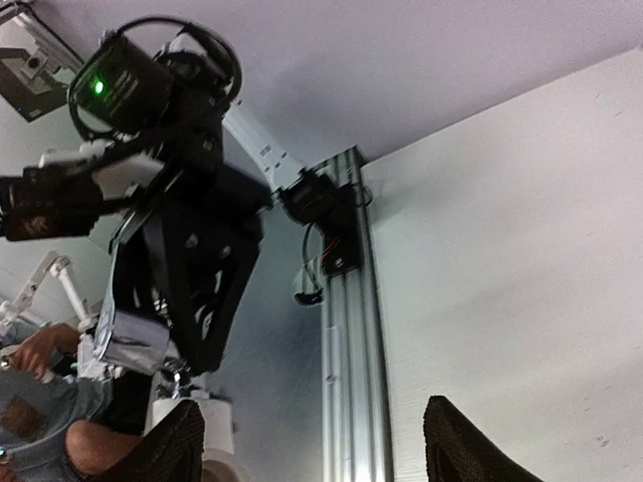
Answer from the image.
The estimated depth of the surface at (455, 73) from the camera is 56.5 cm.
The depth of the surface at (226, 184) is 17.9 cm.
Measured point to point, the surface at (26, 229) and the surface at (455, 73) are 67.4 cm apart.
